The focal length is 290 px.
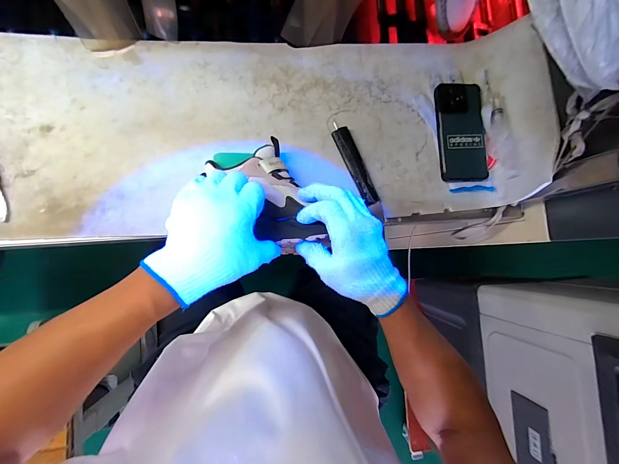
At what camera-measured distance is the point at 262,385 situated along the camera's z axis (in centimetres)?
26.3

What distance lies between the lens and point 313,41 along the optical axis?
0.470 m

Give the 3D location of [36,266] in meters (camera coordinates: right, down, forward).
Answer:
(-1.050, 0.134, 1.108)

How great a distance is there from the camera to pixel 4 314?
3.551ft

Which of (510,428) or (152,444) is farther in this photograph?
(510,428)

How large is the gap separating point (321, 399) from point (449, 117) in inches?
18.41

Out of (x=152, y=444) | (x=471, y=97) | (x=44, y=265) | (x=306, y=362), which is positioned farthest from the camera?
(x=44, y=265)

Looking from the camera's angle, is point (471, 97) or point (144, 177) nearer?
point (144, 177)

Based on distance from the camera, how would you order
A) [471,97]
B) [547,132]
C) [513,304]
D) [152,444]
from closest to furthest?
[152,444] → [547,132] → [471,97] → [513,304]

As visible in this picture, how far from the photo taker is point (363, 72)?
485 mm

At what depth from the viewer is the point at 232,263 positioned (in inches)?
12.27

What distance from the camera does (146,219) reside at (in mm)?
414

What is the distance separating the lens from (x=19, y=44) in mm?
416

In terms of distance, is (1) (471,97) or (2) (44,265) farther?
(2) (44,265)

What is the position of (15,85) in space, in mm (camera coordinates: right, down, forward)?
(-420, -210, 412)

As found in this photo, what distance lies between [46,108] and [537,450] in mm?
1062

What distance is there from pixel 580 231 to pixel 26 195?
95.4 centimetres

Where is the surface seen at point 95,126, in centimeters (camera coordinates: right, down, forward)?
(-31.7, -15.6, 42.8)

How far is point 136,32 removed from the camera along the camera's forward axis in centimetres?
43.2

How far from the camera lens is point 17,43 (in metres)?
0.415

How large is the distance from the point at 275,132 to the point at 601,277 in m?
1.250

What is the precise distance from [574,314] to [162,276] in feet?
2.160

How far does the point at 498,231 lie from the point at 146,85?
2.234 feet
